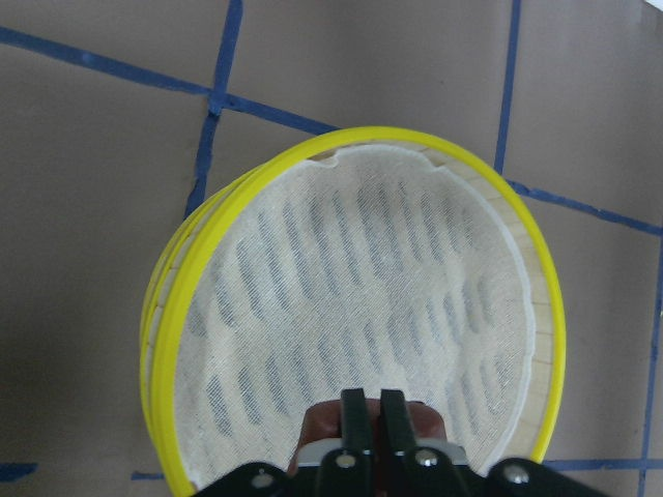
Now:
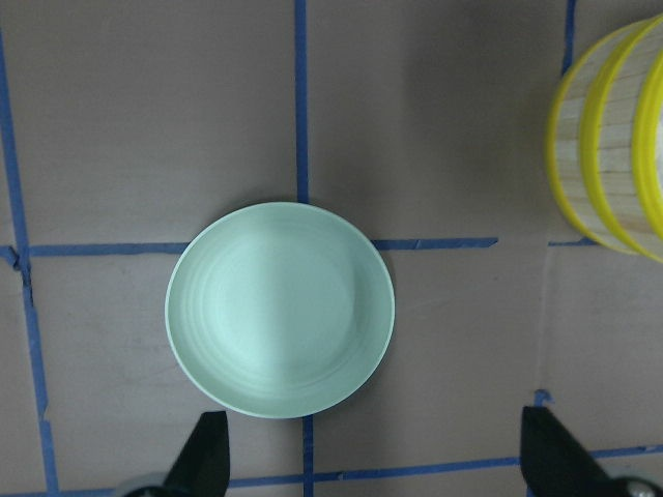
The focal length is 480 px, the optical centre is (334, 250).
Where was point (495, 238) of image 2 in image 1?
[34, 464]
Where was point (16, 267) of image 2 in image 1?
out of view
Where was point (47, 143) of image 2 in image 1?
out of view
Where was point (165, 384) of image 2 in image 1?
out of view
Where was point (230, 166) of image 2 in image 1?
out of view
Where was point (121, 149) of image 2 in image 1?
out of view
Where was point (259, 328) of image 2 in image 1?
out of view
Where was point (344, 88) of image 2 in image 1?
out of view
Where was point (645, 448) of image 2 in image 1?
out of view
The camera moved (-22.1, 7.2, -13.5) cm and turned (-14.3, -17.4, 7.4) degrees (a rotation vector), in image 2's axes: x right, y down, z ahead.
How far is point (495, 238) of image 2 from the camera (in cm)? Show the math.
Same point in image 1: (34, 464)
Lens distortion: small
With the camera's turn undone = (34, 464) rotated by (14.3, 17.4, -7.4) degrees = (240, 337)
Disparity in x = 240 - 495 = -255 px
Pixels from centre = 240 - 334 = -94 px
Depth = (focal length * move right - pixels from centre * move ahead) / disparity = (480 * (-22.1) - (-94) * (-13.5)) / (-255) = (-10608 - 1269) / (-255) = -11877 / (-255) = 46.6 cm
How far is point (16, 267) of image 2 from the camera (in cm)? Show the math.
Same point in image 1: out of view, so can't triangulate
Depth ≈ 41.3 cm
